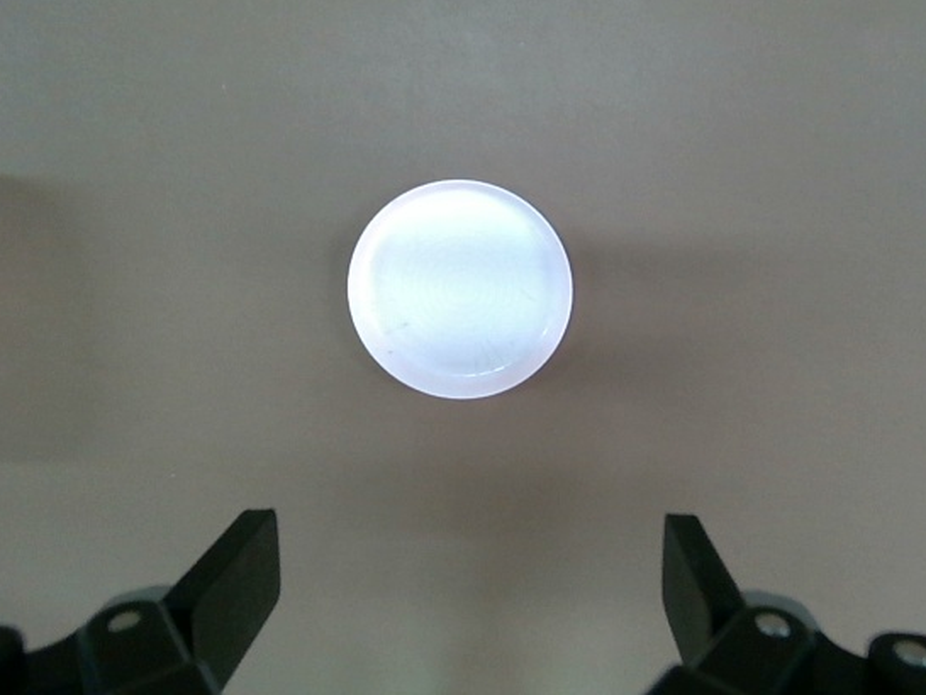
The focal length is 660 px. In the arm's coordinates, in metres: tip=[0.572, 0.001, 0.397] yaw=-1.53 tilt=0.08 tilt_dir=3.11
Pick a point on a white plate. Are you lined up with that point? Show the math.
White plate: pixel (460, 275)
Going straight down, the gripper lands at: (504, 272)
Offset right in the image ≈ -0.037 m
Offset up in the image ≈ -0.002 m
Image right, in the arm's axes = (cos(yaw), sin(yaw)) = (cos(-1.53), sin(-1.53)) = (0.041, -0.999)
Image up, in the arm's axes = (-sin(yaw), cos(yaw)) = (0.999, 0.041)
Move = offset right × image right + offset up × image up = -0.037 × (0.041, -0.999) + (-0.002) × (0.999, 0.041) = (-0.004, 0.037) m
Target = tip + move = (0.572, 0.001) + (-0.004, 0.037) = (0.568, 0.038) m
Length of the move = √((-0.004)² + 0.037²) = 0.037 m
Lined up (within 0.02 m)? 0.037 ≥ 0.02, so no
